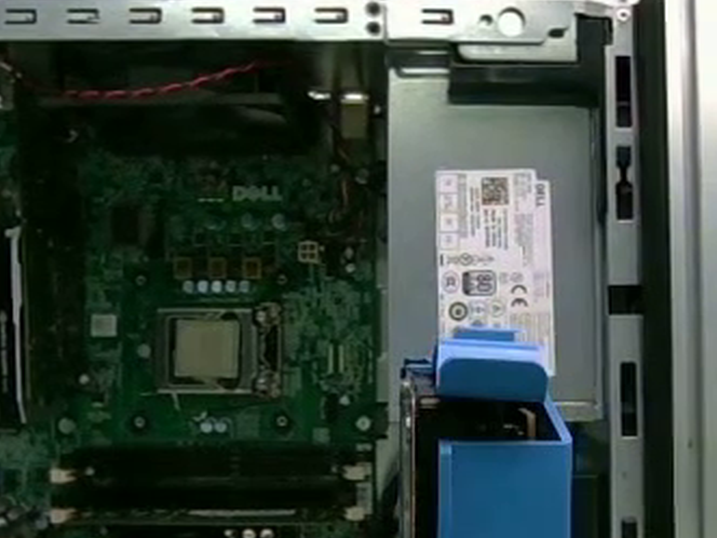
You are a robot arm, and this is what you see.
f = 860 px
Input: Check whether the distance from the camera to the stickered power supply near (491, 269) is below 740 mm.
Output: yes
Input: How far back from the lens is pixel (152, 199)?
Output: approx. 465 mm
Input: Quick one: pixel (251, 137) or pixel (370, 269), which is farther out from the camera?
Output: pixel (370, 269)
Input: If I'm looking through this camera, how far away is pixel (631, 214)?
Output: approx. 303 mm
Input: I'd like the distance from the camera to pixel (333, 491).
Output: approx. 438 mm
